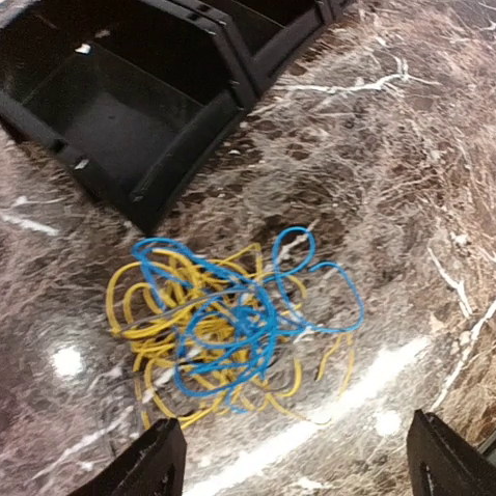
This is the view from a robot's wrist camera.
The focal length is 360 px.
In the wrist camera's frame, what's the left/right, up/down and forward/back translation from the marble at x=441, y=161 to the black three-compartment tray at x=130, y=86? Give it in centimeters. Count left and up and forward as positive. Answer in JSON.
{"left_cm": 26.5, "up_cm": 4.7, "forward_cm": -6.0}
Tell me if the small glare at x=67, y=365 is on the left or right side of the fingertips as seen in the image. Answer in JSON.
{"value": "left"}
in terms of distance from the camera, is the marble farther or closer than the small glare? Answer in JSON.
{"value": "farther"}
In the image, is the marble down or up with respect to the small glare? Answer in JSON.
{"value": "up"}
